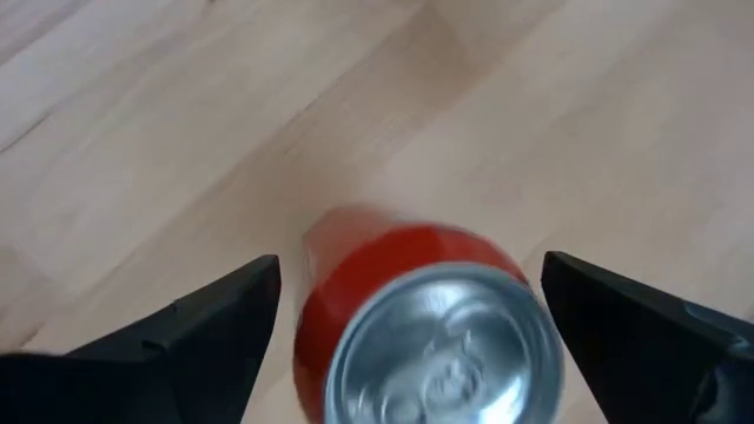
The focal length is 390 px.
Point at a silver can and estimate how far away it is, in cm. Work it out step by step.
Position in the image: (449, 357)
Endpoints: (339, 343), (559, 343)
Size in pixels = 559 − 339 = 220 px
Actual size ≈ 4.8 cm
Distance from the camera = focal length × actual size ÷ size in pixels = 390 × 4.8 ÷ 220 = 8.5 cm
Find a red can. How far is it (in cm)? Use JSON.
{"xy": [357, 263], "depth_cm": 8.9}
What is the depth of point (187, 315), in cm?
7.1
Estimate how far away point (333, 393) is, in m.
0.076
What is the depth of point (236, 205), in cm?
18.8
